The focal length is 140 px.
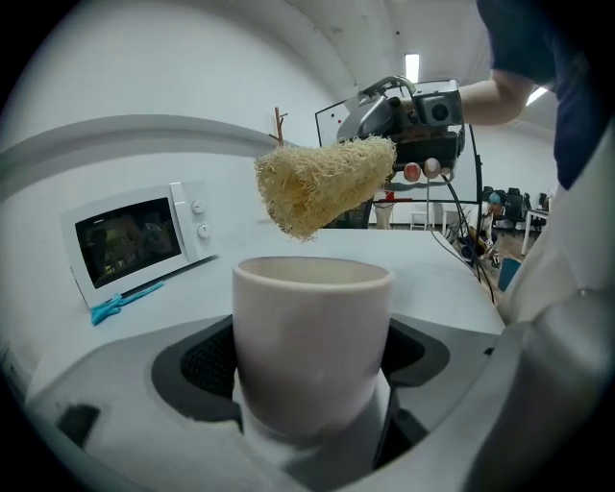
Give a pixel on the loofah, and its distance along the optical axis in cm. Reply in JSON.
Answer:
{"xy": [321, 184], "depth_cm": 6.7}

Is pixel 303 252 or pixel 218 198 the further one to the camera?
pixel 218 198

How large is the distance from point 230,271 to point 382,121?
1.252ft

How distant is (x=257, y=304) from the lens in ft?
0.220

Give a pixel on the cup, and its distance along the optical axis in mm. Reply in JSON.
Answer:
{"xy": [313, 335], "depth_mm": 60}

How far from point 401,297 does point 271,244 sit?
17.03 inches

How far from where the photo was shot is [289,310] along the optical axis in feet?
0.201

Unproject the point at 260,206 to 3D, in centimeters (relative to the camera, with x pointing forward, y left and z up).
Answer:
(114.3, 37.9, 31.7)

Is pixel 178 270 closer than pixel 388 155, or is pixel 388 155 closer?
pixel 388 155

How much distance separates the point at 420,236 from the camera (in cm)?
38.3

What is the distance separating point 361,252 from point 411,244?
0.148 metres

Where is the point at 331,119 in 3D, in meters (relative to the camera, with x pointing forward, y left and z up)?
(0.996, -0.205, 1.061)

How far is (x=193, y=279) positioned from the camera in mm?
297

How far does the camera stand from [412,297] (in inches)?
6.64

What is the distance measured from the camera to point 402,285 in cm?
19.7

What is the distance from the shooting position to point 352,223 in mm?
836

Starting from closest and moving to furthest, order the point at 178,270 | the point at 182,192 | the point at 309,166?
the point at 309,166
the point at 182,192
the point at 178,270

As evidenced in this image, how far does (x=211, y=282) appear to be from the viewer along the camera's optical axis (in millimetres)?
275

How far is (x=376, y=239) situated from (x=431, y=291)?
0.875 feet
